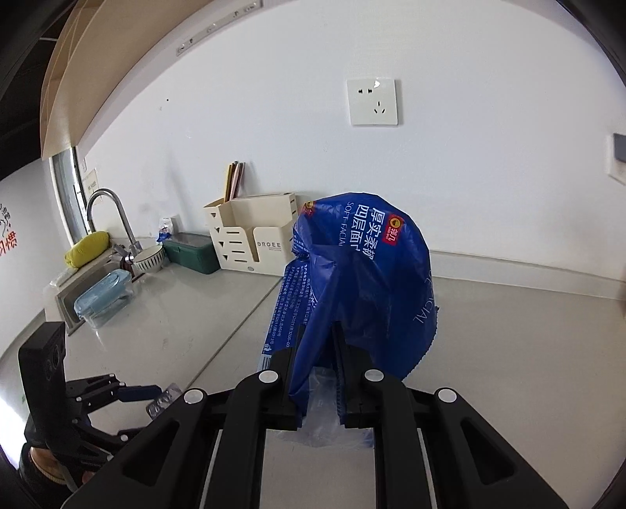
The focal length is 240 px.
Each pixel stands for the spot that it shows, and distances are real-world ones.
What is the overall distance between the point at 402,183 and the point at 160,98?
2.435 ft

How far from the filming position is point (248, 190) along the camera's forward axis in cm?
55.3

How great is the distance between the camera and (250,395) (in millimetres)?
65

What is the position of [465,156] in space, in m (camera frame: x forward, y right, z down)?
(0.348, 0.282, -0.209)

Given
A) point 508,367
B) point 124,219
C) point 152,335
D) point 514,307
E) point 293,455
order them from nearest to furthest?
point 293,455
point 508,367
point 514,307
point 152,335
point 124,219

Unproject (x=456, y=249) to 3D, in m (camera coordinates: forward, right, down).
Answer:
(0.440, 0.296, -0.038)

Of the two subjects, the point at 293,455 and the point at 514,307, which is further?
the point at 514,307

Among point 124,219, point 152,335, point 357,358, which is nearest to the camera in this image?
point 357,358

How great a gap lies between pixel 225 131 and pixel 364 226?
20.95 inches

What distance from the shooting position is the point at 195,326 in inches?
15.87

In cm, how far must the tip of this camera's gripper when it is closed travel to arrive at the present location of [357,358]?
4.8

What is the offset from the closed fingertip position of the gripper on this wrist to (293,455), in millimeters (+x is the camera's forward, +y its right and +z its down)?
(68, -23, 160)

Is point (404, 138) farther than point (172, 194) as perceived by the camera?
No

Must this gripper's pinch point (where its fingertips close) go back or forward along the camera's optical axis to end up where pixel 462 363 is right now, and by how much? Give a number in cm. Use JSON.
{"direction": "forward", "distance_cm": 13.6}

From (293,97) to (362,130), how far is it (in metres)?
0.161

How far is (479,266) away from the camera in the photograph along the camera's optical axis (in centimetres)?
42.1

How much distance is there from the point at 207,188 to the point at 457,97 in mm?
638

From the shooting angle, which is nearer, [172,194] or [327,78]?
[327,78]

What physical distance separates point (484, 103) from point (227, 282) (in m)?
0.658

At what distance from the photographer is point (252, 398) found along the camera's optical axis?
2.50 inches

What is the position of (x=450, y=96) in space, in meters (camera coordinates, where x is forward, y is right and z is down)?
(0.301, 0.246, -0.312)

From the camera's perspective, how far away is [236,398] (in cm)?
6.3

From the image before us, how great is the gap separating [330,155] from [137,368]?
54.2 cm

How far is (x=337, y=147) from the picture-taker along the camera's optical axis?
434 mm

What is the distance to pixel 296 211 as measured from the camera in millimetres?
501

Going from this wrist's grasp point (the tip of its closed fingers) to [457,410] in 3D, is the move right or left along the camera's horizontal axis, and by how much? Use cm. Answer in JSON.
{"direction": "right", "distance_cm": 4.3}

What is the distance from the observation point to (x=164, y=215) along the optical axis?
72.0 cm
